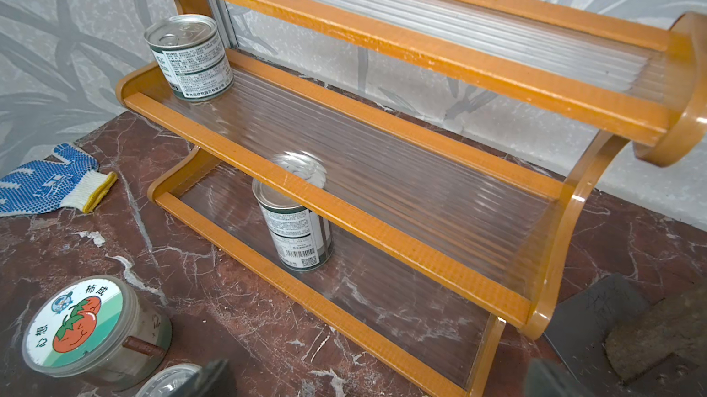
Tool tip moves 70 millimetres along its heading. Still short of the jar seen at (97, 335) afterwards? (yes/no)
=> yes
Do we move right or left to line up with the jar seen at (97, 335)?
=> left
